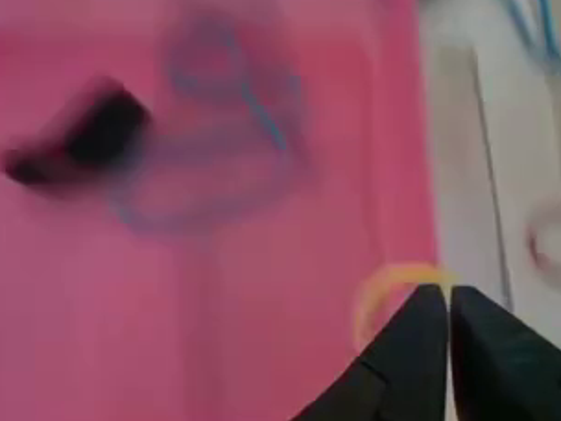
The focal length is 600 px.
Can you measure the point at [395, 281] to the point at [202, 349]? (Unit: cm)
8.4 cm.
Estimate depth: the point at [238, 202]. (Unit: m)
0.272 m.
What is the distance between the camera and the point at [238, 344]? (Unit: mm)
248 mm.
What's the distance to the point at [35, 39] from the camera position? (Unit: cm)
30.6 cm.
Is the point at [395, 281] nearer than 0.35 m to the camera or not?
Yep.
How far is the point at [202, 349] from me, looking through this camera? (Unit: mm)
248 mm.
